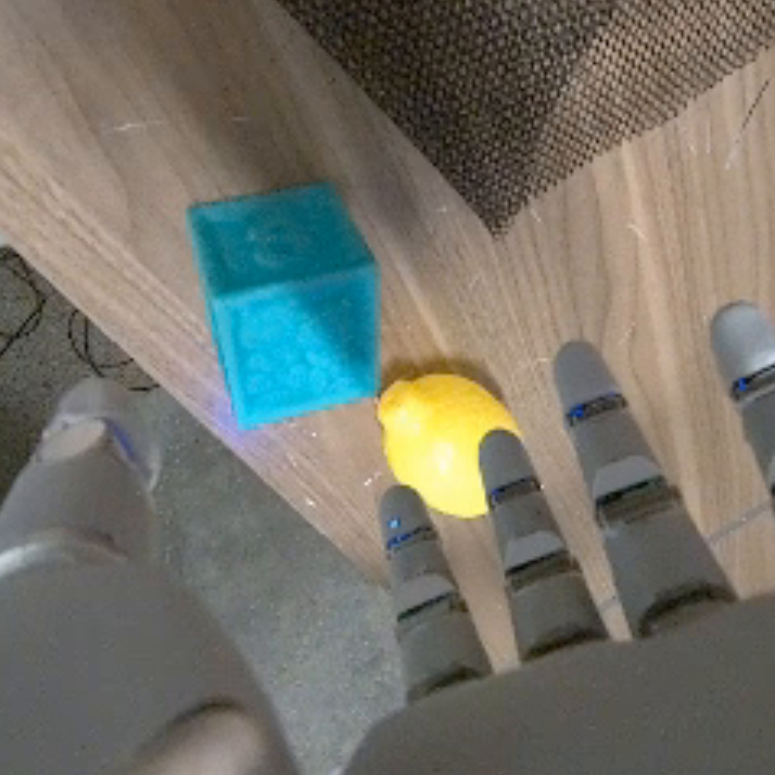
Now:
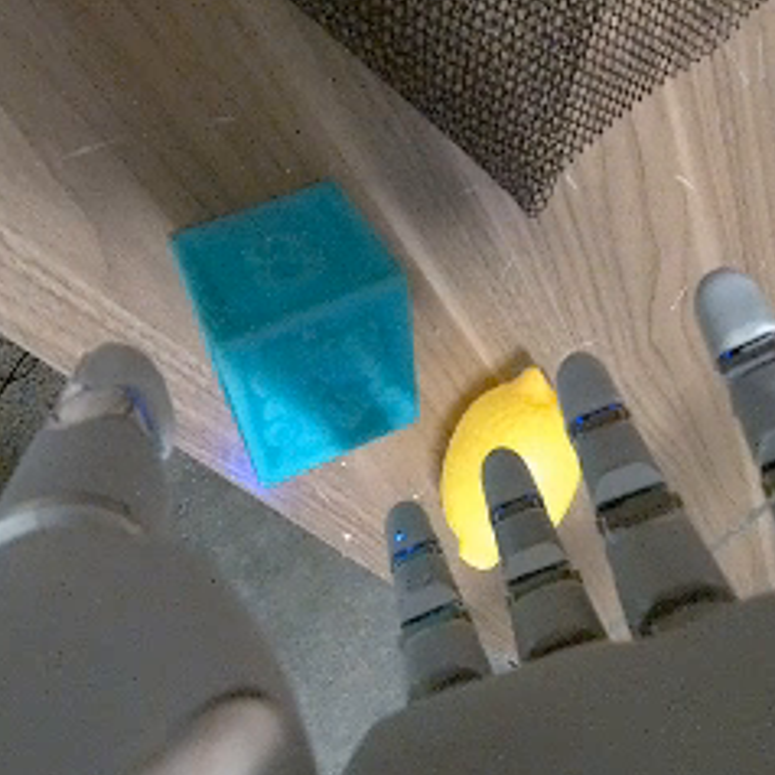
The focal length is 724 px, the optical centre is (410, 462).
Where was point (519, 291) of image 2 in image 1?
[483, 302]
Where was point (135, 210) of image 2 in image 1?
[161, 182]
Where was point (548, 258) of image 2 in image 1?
[511, 277]
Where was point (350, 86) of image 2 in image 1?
[351, 107]
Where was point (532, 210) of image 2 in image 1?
[498, 233]
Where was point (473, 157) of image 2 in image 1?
[450, 181]
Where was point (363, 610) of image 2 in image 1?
[325, 605]
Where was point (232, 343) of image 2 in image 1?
[228, 301]
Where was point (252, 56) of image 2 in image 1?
[272, 72]
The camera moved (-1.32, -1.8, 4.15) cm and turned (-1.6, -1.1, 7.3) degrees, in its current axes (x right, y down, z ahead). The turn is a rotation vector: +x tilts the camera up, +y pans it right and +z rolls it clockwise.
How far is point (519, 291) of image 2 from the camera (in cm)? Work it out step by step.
Same point in image 1: (483, 302)
Lens distortion: small, but non-square pixels can throw off triangulation
Estimated depth ≈ 30.0 cm
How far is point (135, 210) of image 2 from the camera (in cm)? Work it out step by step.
Same point in image 1: (161, 182)
Lens distortion: small, but non-square pixels can throw off triangulation
Estimated depth ≈ 20.8 cm
